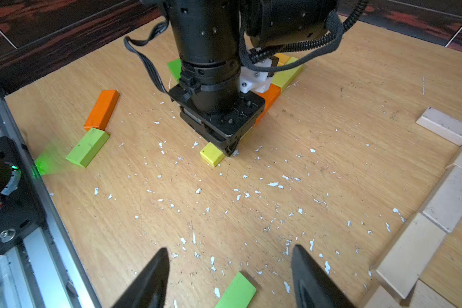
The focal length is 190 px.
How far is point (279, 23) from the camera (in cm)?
14.9
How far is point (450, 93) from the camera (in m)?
0.34
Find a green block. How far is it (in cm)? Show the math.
Location: (79, 157)
Edge pixels: (80, 140), (96, 154)
Apparent size = sqrt((96 - 80)^2 + (154 - 140)^2) = 21 px
Physical size ≈ 3.4 cm
Distance from the camera = focal length * physical size / apparent size = 190 * 3.4 / 21 = 30.8 cm
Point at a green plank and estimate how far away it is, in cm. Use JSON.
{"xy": [173, 67], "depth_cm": 40.8}
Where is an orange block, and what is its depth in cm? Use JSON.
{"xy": [102, 110], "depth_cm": 35.3}
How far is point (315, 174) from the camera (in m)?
0.27
